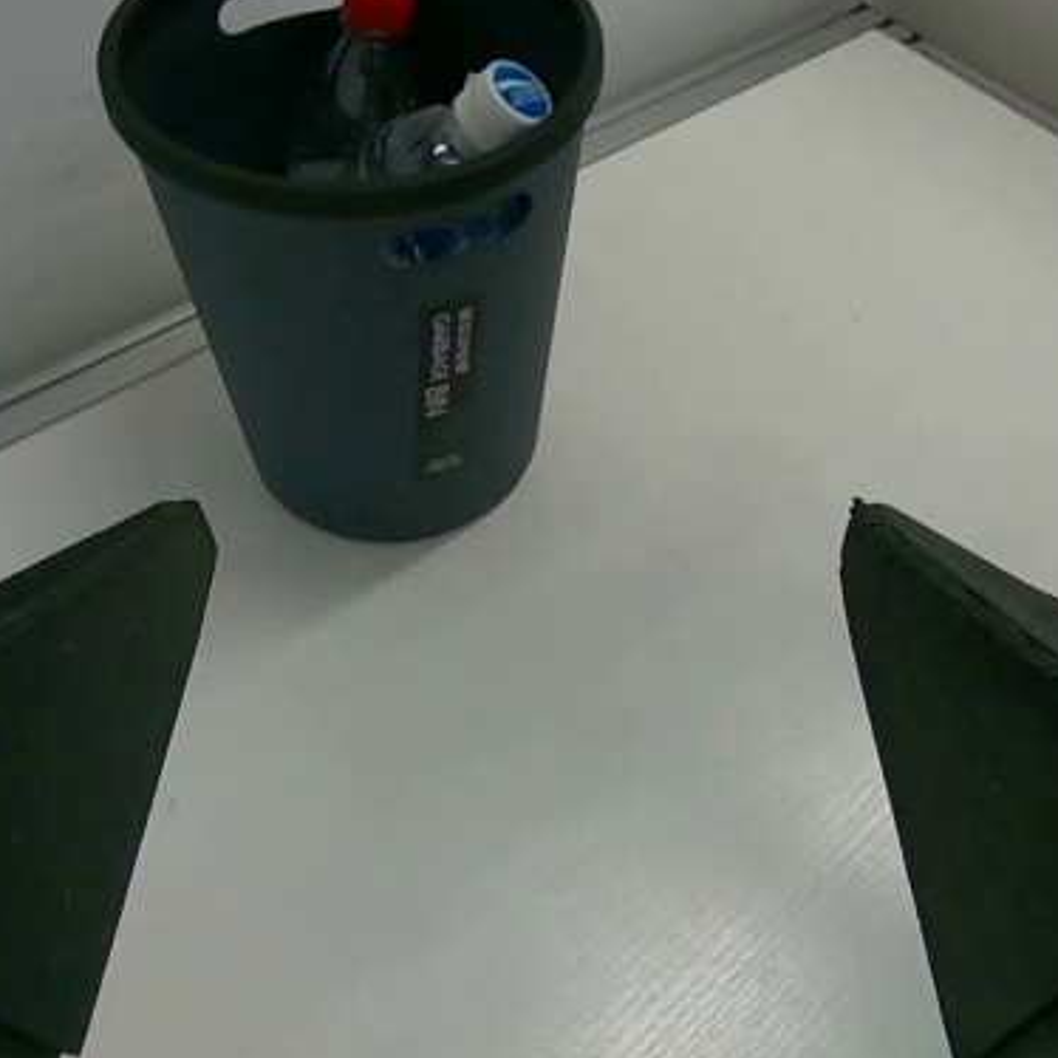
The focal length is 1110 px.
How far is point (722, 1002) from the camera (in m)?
0.436
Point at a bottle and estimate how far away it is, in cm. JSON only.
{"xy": [363, 86], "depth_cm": 51.1}
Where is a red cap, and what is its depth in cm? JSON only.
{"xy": [380, 7], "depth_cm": 49.5}
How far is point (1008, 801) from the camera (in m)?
0.095
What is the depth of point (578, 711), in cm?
51.4
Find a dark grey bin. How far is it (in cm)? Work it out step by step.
Position in the image: (380, 377)
Endpoints: (193, 294), (582, 131)
Apparent size = sqrt((582 - 193)^2 + (294 - 131)^2) = 422 px
Physical size: about 17.1 cm
Depth = focal length * physical size / apparent size = 1110 * 17.1 / 422 = 45.0 cm
